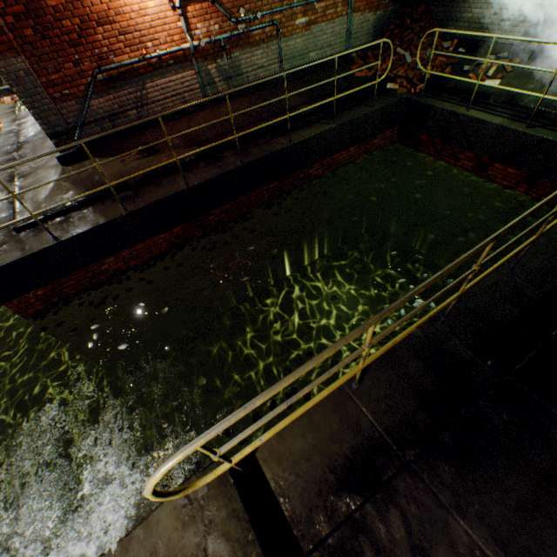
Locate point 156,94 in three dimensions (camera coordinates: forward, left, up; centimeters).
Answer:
(625, 274, 413)

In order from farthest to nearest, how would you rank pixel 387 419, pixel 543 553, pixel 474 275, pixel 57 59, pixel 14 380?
pixel 14 380 → pixel 474 275 → pixel 57 59 → pixel 387 419 → pixel 543 553

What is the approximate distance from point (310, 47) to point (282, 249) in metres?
5.41

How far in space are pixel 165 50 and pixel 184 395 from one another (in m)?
8.39

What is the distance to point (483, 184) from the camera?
6.44 meters

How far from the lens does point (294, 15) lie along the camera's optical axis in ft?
22.1

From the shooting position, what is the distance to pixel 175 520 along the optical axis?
2115 mm

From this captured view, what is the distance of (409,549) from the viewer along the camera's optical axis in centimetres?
194

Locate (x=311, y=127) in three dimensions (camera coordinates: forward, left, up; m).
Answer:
(6.66, -0.78, 3.61)

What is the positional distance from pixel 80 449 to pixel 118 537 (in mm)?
2429

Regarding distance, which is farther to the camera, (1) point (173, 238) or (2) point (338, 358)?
(2) point (338, 358)

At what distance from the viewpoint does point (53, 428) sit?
7.87m

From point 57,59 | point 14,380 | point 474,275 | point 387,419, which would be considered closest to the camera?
point 387,419

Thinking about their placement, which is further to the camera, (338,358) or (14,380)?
(14,380)

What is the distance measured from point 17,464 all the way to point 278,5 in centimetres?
1349

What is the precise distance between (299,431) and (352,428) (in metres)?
0.48

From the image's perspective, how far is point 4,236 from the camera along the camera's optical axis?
17.1 feet

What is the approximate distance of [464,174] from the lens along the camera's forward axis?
22.2 ft

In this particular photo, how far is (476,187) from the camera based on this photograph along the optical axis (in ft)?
22.3

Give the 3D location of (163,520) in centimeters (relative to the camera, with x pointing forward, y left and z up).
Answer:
(217, 90, -189)

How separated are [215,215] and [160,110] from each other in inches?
110

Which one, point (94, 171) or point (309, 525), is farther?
point (94, 171)

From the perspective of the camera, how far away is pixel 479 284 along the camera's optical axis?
338 centimetres
